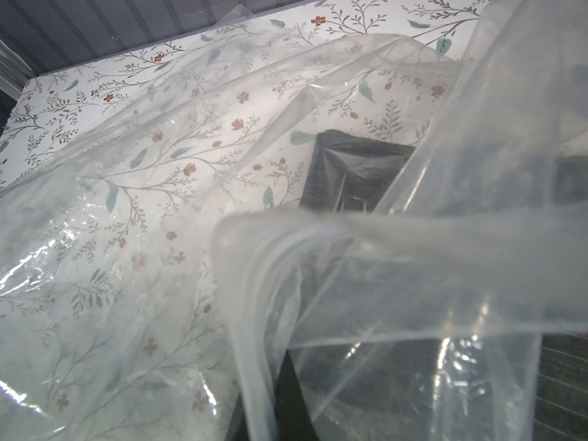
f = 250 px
pixel (x=91, y=272) distance to camera = 236 mm
camera-to-pixel (x=61, y=149) distance = 312 mm
est. distance pixel (x=91, y=272) to pixel (x=240, y=36) = 335 mm
pixel (x=422, y=73) range from camera = 272 mm
nearest pick (pixel (x=122, y=307), pixel (x=240, y=36)) = Pixel (x=122, y=307)
camera range gap pixel (x=111, y=154) over pixel (x=118, y=367) = 94 mm
pixel (x=61, y=149)–pixel (x=422, y=73) distance = 458 mm
